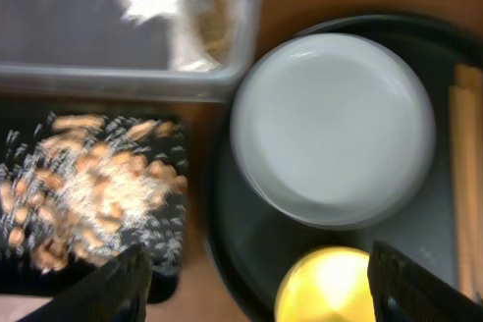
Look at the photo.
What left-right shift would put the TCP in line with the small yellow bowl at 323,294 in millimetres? 65 mm to the right, roughly.
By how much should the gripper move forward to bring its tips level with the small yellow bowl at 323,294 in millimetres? Around 160 mm forward.
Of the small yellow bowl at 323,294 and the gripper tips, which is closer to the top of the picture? The gripper tips are closer to the top edge than the small yellow bowl at 323,294.
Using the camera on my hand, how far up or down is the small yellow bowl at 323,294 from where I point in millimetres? Around 213 mm down, I think.
